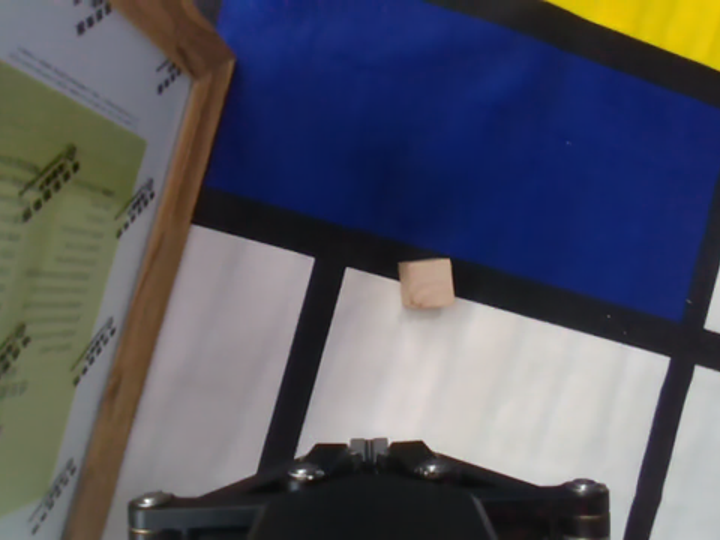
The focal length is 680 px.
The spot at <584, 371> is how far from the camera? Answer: 47.5 cm
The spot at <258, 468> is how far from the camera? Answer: 44.2 cm
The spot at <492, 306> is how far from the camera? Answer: 46.4 cm
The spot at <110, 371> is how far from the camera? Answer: 40.0 cm
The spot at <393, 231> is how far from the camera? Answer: 45.2 cm
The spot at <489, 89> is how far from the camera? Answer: 46.0 cm
